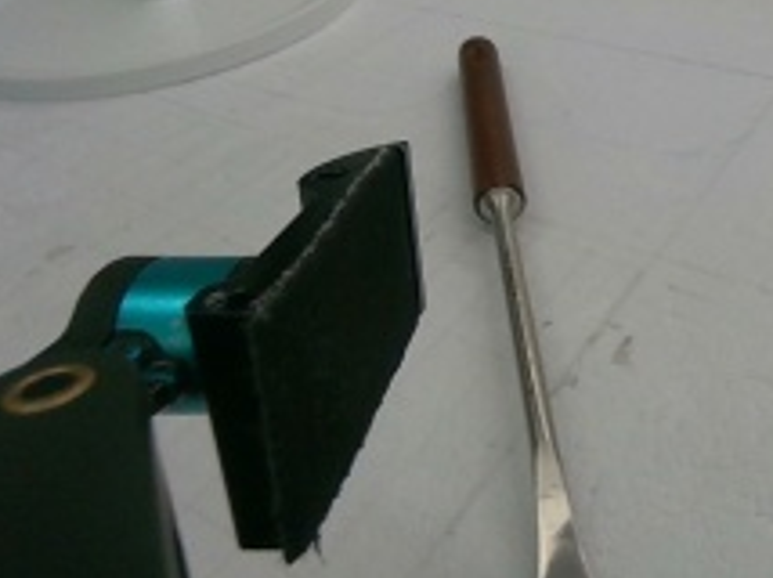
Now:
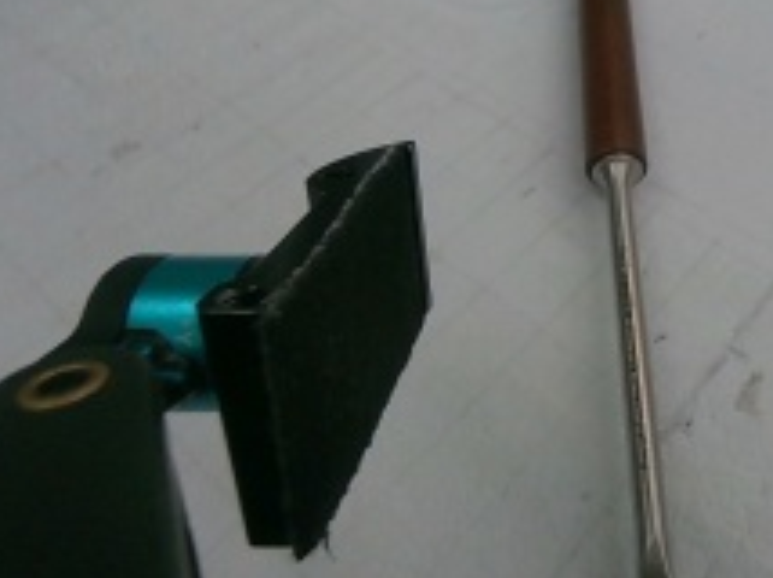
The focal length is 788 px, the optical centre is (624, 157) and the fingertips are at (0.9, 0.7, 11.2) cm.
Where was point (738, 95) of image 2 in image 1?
[601, 148]
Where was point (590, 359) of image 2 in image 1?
[488, 346]
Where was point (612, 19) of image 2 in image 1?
[490, 101]
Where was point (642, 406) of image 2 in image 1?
[533, 373]
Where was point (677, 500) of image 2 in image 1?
[568, 434]
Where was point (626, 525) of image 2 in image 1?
[525, 459]
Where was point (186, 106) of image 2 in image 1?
[115, 214]
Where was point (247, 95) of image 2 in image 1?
[172, 199]
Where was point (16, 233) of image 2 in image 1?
out of view
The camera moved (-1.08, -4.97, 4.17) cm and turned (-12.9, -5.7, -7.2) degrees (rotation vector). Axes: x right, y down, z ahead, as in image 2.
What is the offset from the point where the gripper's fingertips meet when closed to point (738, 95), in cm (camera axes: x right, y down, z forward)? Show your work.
Match in image 1: (601, 148)
Lens distortion: small
With the camera's turn undone = (601, 148) rotated by (12.9, 5.7, 7.2) degrees = (693, -31)
Shift in y = -31 - 95 = -126 px
Pixels from centre = -31 - 157 = -188 px
Depth = (focal length · move down - pixels from centre · move ahead) / shift = (788 · (-4.97) - (-188) · 4.17) / (-126) = (-3916.36 - (-783.96)) / (-126) = -3132.4 / (-126) = 24.9 cm
Right of the camera = (x - centre x) · depth / focal length = (738 - 624) · 24.9 / 788 = 3.6 cm
Down from the camera = (y - centre y) · depth / focal length = (95 - 157) · 24.9 / 788 = -2.0 cm
Offset = (right, down, depth) - fingertips = (3.6, -2.0, 24.9) - (0.9, 0.7, 11.2) = (2.7, -2.7, 13.7) cm
Between the fingers? no
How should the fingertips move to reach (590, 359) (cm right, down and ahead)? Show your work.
Match in image 1: (488, 346)
Lens distortion: small
With the camera's turn undone = (488, 346) rotated by (12.9, 5.7, 7.2) degrees = (559, 151)
Shift in y = 151 - 359 = -208 px
Pixels from centre = 151 - 157 = -6 px
Depth = (focal length · move down - pixels from centre · move ahead) / shift = (788 · (-4.97) - (-6) · 4.17) / (-208) = (-3916.36 - (-25.02)) / (-208) = -3891.34 / (-208) = 18.7 cm
Right of the camera = (x - centre x) · depth / focal length = (590 - 624) · 18.7 / 788 = -0.8 cm
Down from the camera = (y - centre y) · depth / focal length = (359 - 157) · 18.7 / 788 = 4.8 cm
Offset = (right, down, depth) - fingertips = (-0.8, 4.8, 18.7) - (0.9, 0.7, 11.2) = (-1.7, 4.1, 7.5) cm
Between the fingers? no
